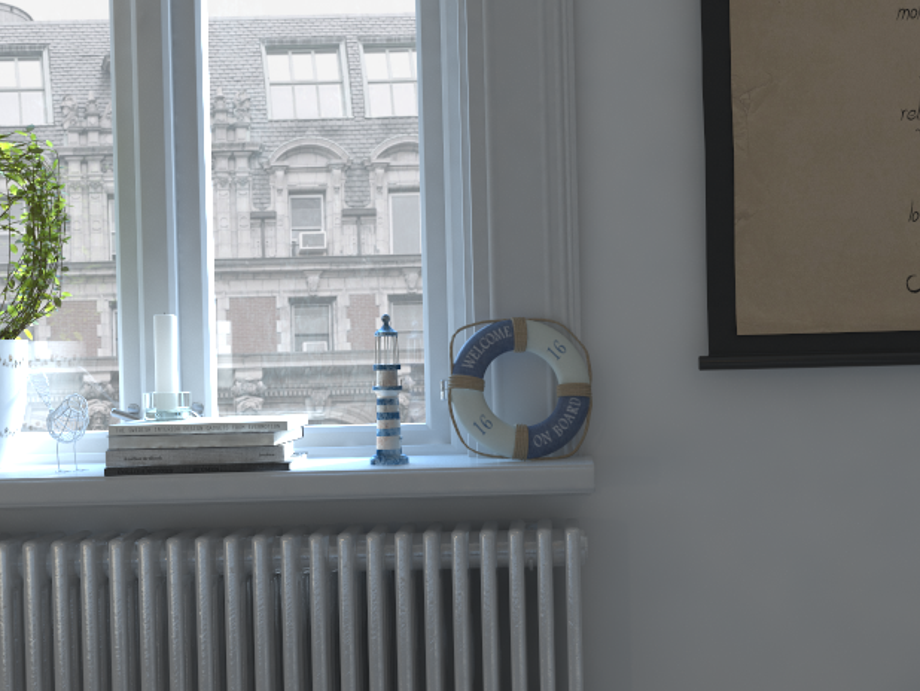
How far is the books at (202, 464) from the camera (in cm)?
208.2
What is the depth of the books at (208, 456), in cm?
209.5
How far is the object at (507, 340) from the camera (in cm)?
208.3
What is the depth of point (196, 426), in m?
2.08
